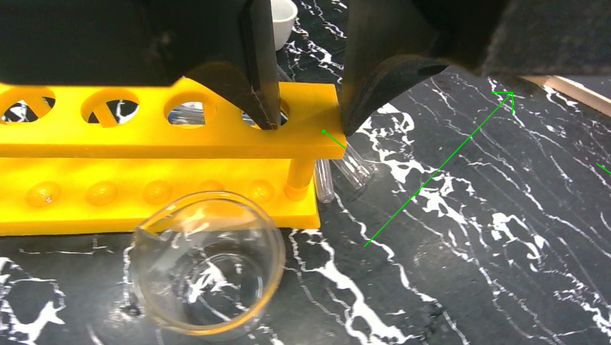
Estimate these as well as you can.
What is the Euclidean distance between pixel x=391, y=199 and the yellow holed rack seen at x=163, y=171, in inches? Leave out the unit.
6.1
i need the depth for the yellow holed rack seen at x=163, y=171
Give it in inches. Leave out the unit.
6.9
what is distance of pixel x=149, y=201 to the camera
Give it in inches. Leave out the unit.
6.6
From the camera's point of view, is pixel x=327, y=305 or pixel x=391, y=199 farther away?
pixel x=391, y=199
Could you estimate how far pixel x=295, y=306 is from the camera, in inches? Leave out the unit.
7.2
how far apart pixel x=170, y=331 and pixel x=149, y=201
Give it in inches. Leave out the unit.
2.8
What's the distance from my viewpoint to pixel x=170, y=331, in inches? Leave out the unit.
6.6
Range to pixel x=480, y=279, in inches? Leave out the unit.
8.1
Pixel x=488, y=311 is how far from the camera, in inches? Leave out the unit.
7.7
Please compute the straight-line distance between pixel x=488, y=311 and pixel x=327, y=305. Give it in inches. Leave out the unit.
4.1
